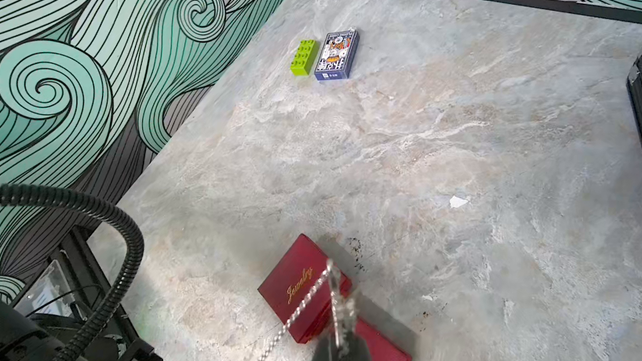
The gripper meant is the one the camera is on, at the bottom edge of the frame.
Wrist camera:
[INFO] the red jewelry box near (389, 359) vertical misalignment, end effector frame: down: 0.211 m
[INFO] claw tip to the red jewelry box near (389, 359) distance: 0.262 m
